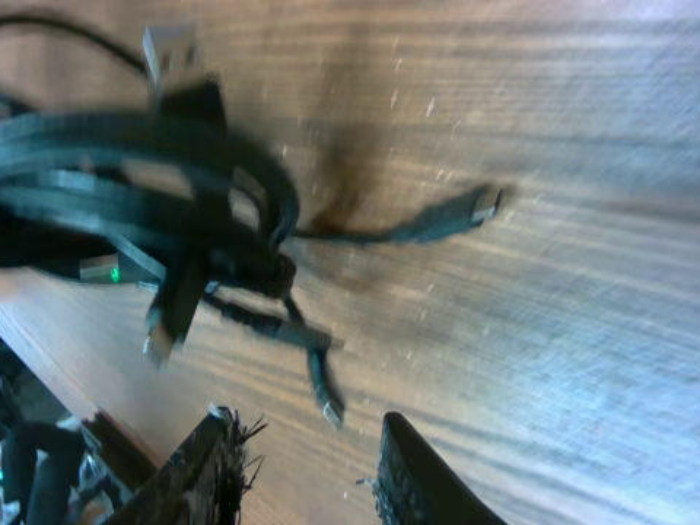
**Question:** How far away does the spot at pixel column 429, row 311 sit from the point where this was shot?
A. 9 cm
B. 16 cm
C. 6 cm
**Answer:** B

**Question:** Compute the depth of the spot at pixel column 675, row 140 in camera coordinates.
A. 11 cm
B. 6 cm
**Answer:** A

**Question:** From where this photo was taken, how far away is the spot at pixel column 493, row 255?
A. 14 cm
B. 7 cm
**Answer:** A

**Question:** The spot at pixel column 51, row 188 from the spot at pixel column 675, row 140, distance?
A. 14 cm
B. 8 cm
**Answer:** A

